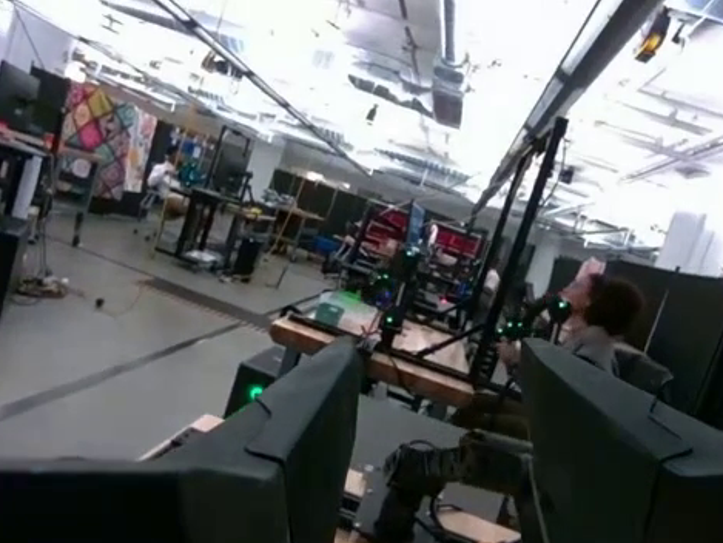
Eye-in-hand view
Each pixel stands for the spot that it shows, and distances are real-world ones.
What distance separates the point at 640,62 from the point at 253,284? No need to be exact.
Answer:
4.6 meters.
What distance separates the point at 59,113 from the point at 554,415? No need to be exact.
Answer:
5.0 meters.
What distance separates the point at 158,104 from the point at 705,341? No need to be exact.
Answer:
6.0 meters.
Depth estimate for the point at 640,62, please. No need to be exact.
Answer:
3.4 meters.
